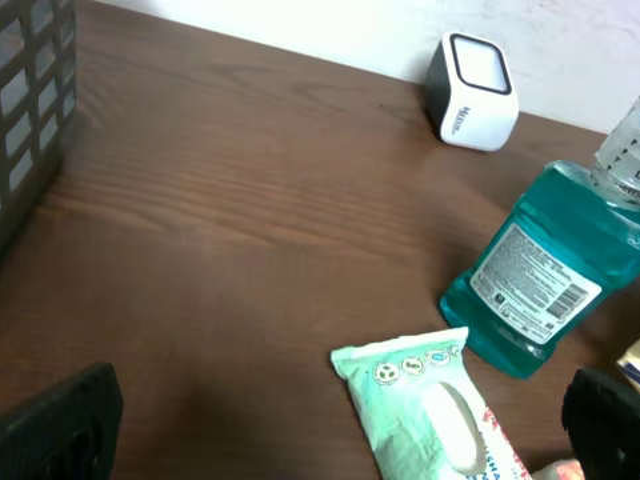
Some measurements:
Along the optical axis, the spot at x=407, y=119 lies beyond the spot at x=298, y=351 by 24cm.
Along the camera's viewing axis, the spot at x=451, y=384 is 22cm out.
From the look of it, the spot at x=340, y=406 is 24cm from the camera.
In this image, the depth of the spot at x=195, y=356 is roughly 24cm.
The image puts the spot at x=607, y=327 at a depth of 34cm.
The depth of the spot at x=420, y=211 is 38cm.
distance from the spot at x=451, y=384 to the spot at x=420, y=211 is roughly 19cm
